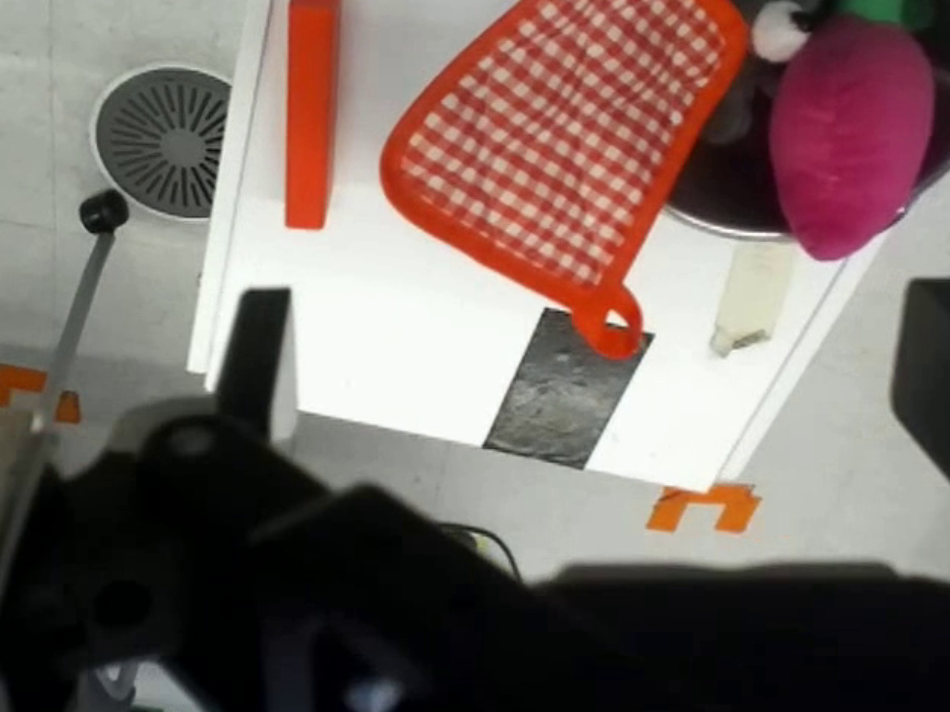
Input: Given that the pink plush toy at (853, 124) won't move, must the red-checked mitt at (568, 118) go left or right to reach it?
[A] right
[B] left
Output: A
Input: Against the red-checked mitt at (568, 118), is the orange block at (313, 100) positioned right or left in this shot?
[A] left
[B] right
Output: A
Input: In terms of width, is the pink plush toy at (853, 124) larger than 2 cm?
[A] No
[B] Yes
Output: B
